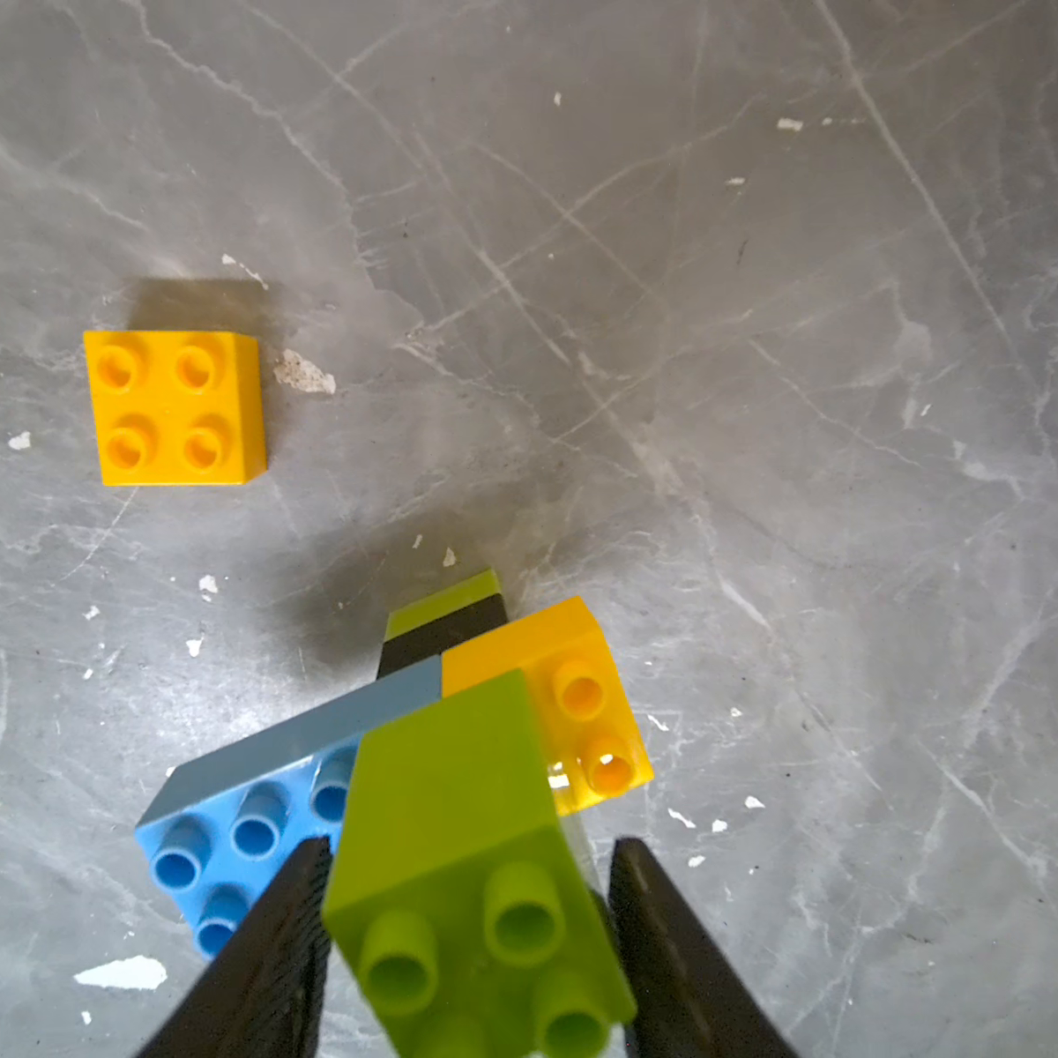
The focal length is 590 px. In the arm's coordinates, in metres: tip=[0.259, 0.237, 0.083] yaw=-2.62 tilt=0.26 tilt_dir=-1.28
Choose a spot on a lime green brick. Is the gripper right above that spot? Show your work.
Lime green brick: pixel (462, 912)
Spot straight below the gripper: (468, 867)
Error right in the image ≈ -0.002 m
Error up in the image ≈ 0.014 m, after correcting for the viewing angle (in raw pixels, the point is below the landing spot)
Image right, in the arm's axes = (cos(yaw), sin(yaw)) = (cos(-2.62), sin(-2.62)) = (-0.867, -0.498)
Image up, in the arm's axes = (-sin(yaw), cos(yaw)) = (0.498, -0.867)
Move = error right · image right + error up · image up = -0.002 · (-0.867, -0.498) + 0.014 · (0.498, -0.867) = (0.009, -0.011) m
Target = tip + move = (0.259, 0.237) + (0.009, -0.011) = (0.268, 0.226) m
Length of the move = √(0.009² + (-0.011)²) = 0.014 m
Lined up (within 0.02 m)? 0.014 < 0.02, so yes
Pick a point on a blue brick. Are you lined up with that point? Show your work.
Blue brick: pixel (250, 799)
Spot straight below the gripper: (468, 867)
Error right in the image ≈ -0.040 m
Error up in the image ≈ -0.002 m
Image right, in the arm's axes = (cos(yaw), sin(yaw)) = (cos(-2.62), sin(-2.62)) = (-0.867, -0.498)
Image up, in the arm's axes = (-sin(yaw), cos(yaw)) = (0.498, -0.867)
Move = error right · image right + error up · image up = -0.040 · (-0.867, -0.498) + (-0.002) · (0.498, -0.867) = (0.034, 0.022) m
Target = tip + move = (0.259, 0.237) + (0.034, 0.022) = (0.293, 0.259) m
Length of the move = √(0.034² + 0.022²) = 0.040 m
Lined up (within 0.02 m)? 0.040 ≥ 0.02, so no
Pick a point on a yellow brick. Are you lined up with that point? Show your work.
Yellow brick: pixel (174, 383)
Spot straight below the gripper: (468, 867)
Error right in the image ≈ -0.062 m
Error up in the image ≈ 0.071 m
Image right, in the arm's axes = (cos(yaw), sin(yaw)) = (cos(-2.62), sin(-2.62)) = (-0.867, -0.498)
Image up, in the arm's axes = (-sin(yaw), cos(yaw)) = (0.498, -0.867)
Move = error right · image right + error up · image up = -0.062 · (-0.867, -0.498) + 0.071 · (0.498, -0.867) = (0.089, -0.031) m
Target = tip + move = (0.259, 0.237) + (0.089, -0.031) = (0.348, 0.206) m
Length of the move = √(0.089² + (-0.031)²) = 0.094 m
Lined up (within 0.02 m)? 0.094 ≥ 0.02, so no
